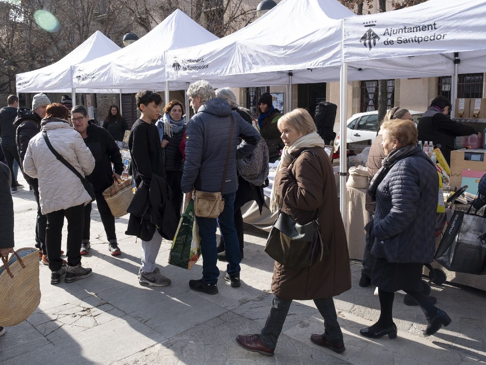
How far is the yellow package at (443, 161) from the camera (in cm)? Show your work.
Opposite edges: (434, 148), (449, 174)
Actual size ≈ 29.0 cm
Size in the image = √((449 − 434)² + (174 − 148)²) = 30 px
Focal length ≈ 430 px
Distance from the camera = focal length × actual size / size in the image = 430 × 29.0 / 30 = 415.7 cm
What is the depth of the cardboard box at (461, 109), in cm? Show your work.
Opposite edges: (462, 98), (462, 117)
Actual size ≈ 26.2 cm
Size in the image = 117 − 98 = 19 px
Distance from the camera = focal length × actual size / size in the image = 430 × 26.2 / 19 = 592.9 cm
